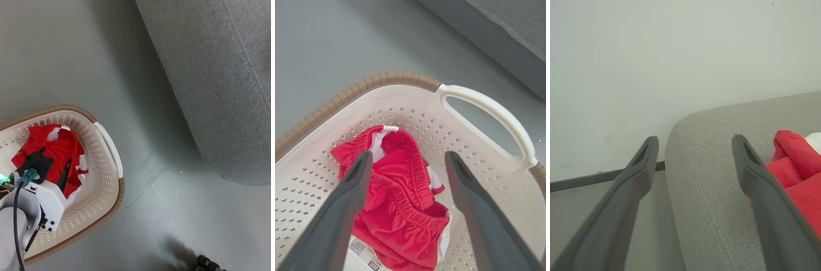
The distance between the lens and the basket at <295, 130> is 17.9 cm.
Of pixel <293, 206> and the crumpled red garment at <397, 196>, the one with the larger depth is pixel <293, 206>.
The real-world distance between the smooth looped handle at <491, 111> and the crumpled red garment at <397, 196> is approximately 12.8 cm.
